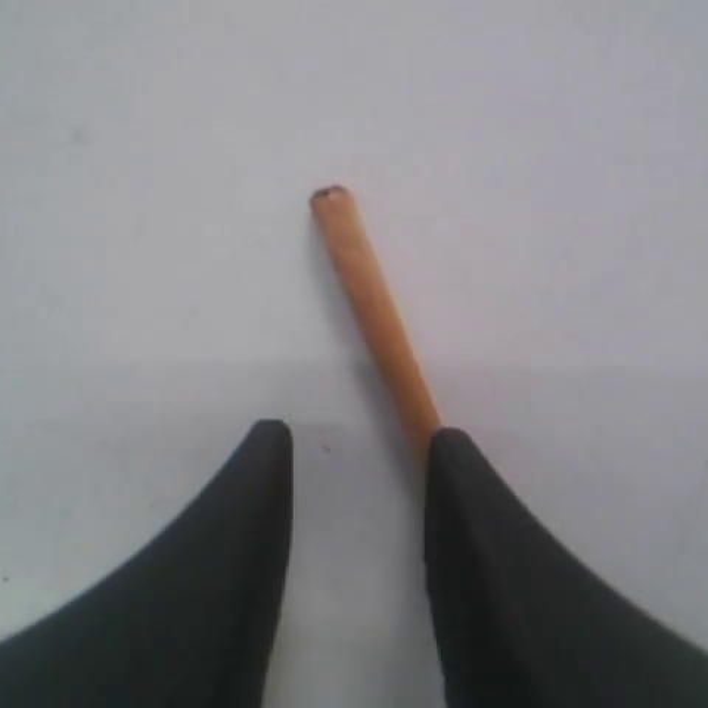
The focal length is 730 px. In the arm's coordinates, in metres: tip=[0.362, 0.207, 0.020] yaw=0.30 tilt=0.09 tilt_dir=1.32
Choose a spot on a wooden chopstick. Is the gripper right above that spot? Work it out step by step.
Wooden chopstick: at (369, 303)
Going straight down, the gripper lands at: (355, 467)
Gap right in the image ≈ 0.002 m
Gap up in the image ≈ 0.032 m
Image right, in the arm's axes = (cos(yaw), sin(yaw)) = (cos(0.30), sin(0.30)) = (0.955, 0.296)
Image up, in the arm's axes = (-sin(yaw), cos(yaw)) = (-0.296, 0.955)
Move = gap right * image right + gap up * image up = 0.002 * (0.955, 0.296) + 0.032 * (-0.296, 0.955) = (-0.008, 0.031) m
Goal = tip + move = (0.362, 0.207) + (-0.008, 0.031) = (0.354, 0.238) m
Distance to move = sqrt((-0.008)^2 + 0.031^2) = 0.032 m
Lined up (within 0.02 m)? 0.032 >= 0.02, so no
